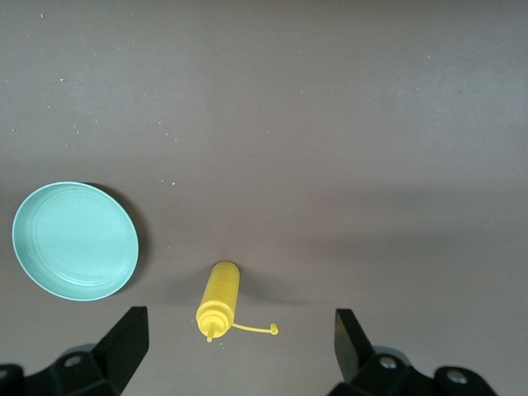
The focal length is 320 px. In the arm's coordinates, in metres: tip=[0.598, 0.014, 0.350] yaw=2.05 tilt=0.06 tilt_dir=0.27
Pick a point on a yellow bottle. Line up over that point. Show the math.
Yellow bottle: at (219, 299)
Spot straight below the gripper: (259, 197)
Error right in the picture ≈ -0.049 m
Error up in the picture ≈ -0.104 m
Picture right, in the arm's axes = (cos(yaw), sin(yaw)) = (cos(2.05), sin(2.05)) = (-0.461, 0.887)
Picture up, in the arm's axes = (-sin(yaw), cos(yaw)) = (-0.887, -0.461)
Move = error right × picture right + error up × picture up = -0.049 × (-0.461, 0.887) + (-0.104) × (-0.887, -0.461) = (0.115, 0.004) m
New position = tip + move = (0.598, 0.014) + (0.115, 0.004) = (0.713, 0.018) m
Distance to move = √(0.115² + 0.004²) = 0.115 m
Lined up before the move (within 0.02 m)? 0.115 ≥ 0.02, so no
